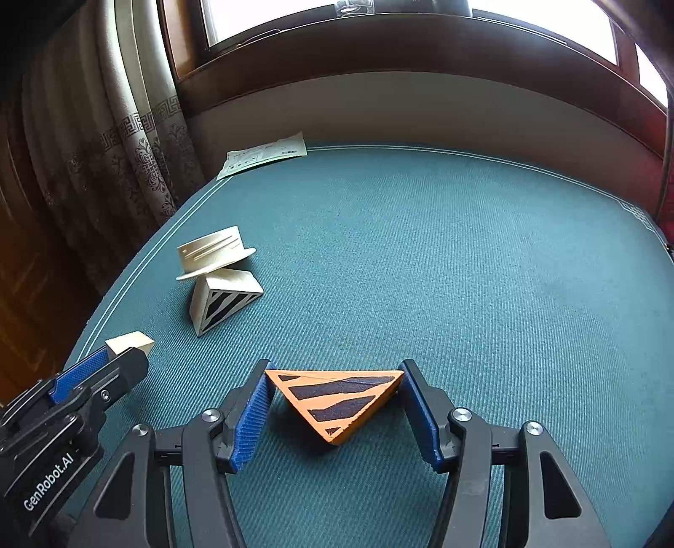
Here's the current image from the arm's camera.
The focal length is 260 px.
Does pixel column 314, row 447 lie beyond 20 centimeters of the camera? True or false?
false

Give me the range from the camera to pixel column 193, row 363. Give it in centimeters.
I'd estimate 14.8 centimeters.

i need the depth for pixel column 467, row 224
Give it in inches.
About 7.7 inches from the camera.

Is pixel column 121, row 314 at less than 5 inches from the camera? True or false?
false

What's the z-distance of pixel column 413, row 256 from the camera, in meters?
About 0.179 meters.

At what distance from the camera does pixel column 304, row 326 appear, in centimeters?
Its depth is about 15.5 centimeters.

